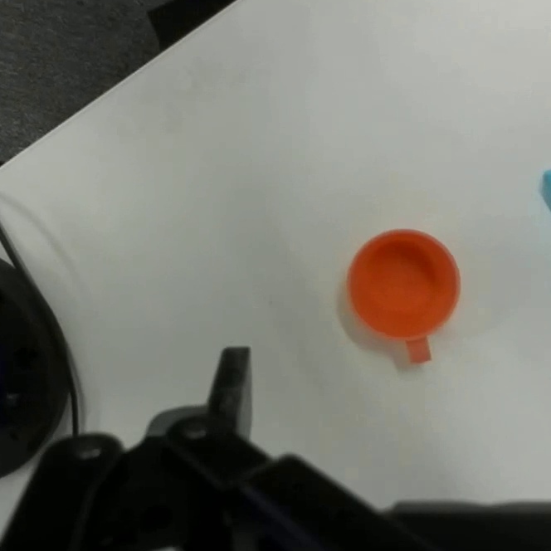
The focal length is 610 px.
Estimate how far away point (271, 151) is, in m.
0.344
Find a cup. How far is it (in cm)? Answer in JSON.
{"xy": [404, 285], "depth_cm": 34.4}
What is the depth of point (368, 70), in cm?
33.0
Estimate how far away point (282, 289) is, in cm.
35.9
